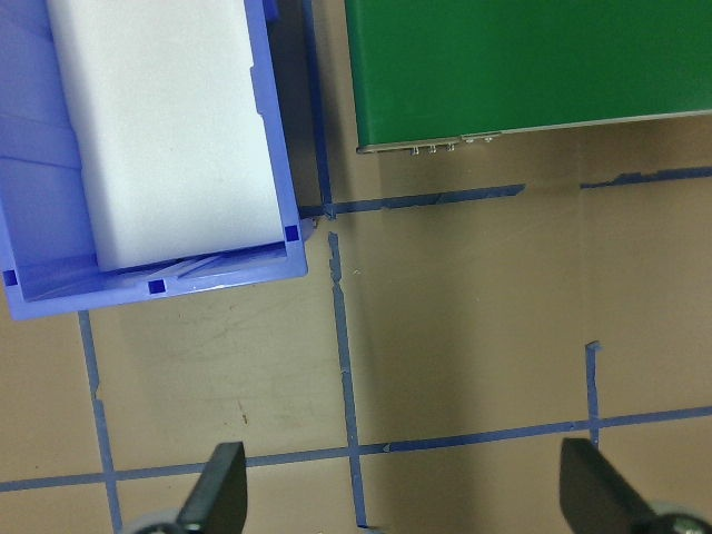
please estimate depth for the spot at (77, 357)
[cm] Roughly 49.8 cm.
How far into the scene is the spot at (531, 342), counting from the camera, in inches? Roughly 19.8 in.
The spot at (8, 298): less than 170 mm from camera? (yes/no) No.
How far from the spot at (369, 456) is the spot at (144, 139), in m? Roughly 0.364 m.
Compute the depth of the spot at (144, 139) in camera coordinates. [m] Roughly 0.440 m.
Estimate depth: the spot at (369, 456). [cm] Roughly 51.4 cm.
